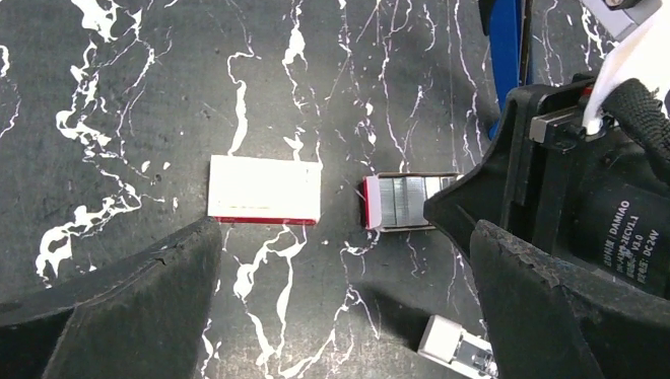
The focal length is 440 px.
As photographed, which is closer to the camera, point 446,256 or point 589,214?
point 589,214

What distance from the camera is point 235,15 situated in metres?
0.296

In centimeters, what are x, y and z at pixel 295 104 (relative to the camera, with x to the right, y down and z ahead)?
(-2.6, -5.8, 30.2)

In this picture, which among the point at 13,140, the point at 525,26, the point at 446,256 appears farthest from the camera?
the point at 446,256

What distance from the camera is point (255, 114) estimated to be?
0.959 ft

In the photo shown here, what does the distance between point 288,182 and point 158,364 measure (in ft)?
0.587

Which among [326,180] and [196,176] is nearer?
[196,176]

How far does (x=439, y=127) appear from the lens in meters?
0.334

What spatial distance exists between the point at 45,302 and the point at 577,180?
174 mm

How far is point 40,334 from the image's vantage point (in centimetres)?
6.5

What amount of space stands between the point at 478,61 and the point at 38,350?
0.355 m

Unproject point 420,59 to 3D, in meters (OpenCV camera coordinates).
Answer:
(0.067, -0.102, 0.336)

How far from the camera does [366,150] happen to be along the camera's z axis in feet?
1.028

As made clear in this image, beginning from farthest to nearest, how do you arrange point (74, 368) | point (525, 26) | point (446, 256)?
point (446, 256) > point (525, 26) > point (74, 368)

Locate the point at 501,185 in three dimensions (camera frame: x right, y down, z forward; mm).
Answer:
(79, -2, 205)

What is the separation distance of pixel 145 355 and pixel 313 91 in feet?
0.770

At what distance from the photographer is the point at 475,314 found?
32.4 cm

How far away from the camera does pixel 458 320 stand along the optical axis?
1.045 ft

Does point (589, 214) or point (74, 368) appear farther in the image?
point (589, 214)

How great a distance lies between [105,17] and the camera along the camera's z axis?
27.1 cm

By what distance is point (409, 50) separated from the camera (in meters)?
0.335

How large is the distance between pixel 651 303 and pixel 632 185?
0.102 metres

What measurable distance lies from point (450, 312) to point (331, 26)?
8.87 inches
